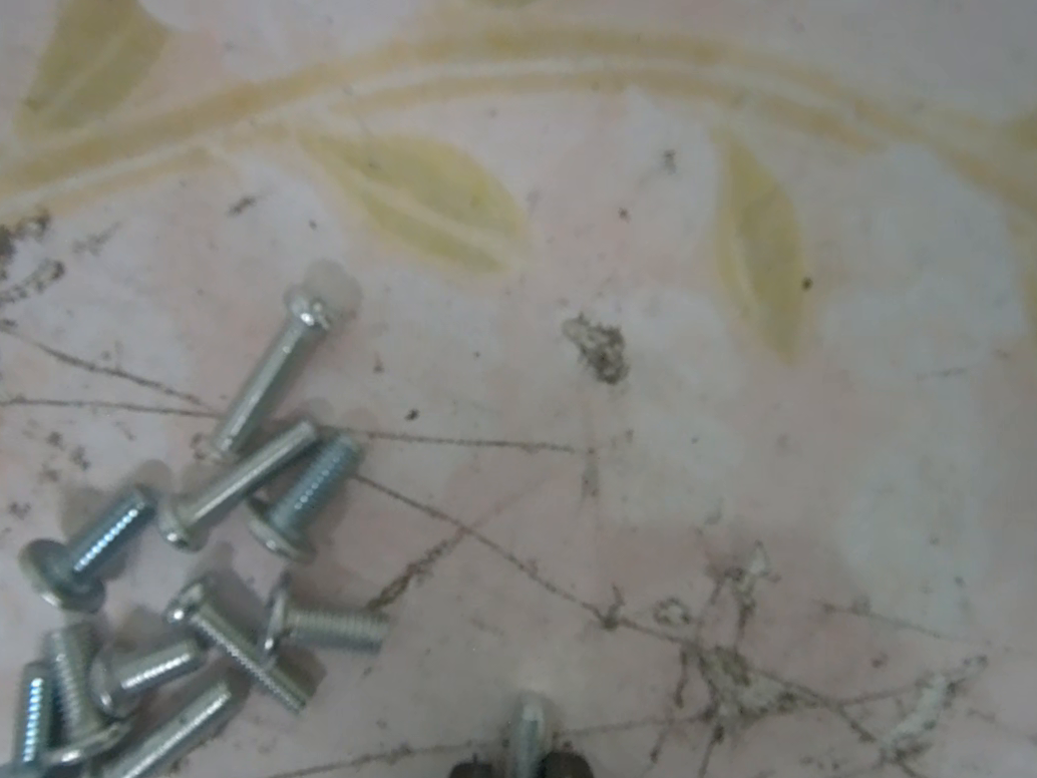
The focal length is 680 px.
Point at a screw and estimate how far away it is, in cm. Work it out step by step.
Location: (190, 513)
Opposite edges: (163, 535), (309, 447)
Span in the image = sqrt((309 - 163)^2 + (535 - 447)^2) = 170 px
Physical span: about 2.1 cm
Distance = focal length * physical span / span in the image = 680 * 2.1 / 170 = 8.4 cm
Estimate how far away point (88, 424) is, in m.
0.090
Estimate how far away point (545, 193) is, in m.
0.086
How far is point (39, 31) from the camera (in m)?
0.083
